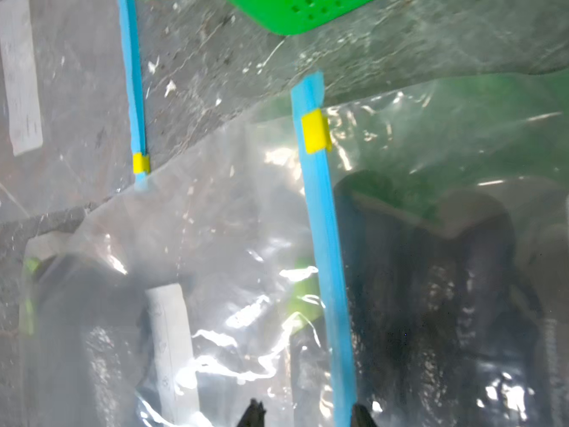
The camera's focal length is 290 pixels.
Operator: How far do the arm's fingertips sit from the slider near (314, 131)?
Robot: 3.9 inches
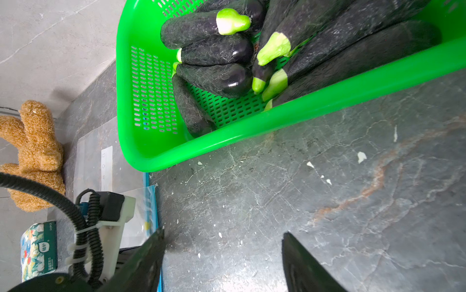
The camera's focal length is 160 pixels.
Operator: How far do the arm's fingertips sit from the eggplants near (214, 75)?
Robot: 7.3 inches
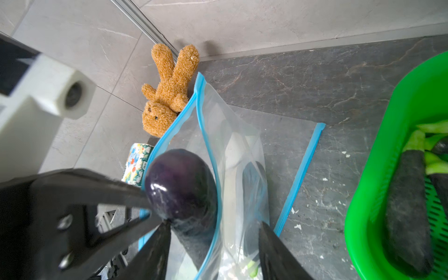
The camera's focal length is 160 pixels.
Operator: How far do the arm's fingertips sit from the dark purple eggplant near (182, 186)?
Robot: 1.3 inches
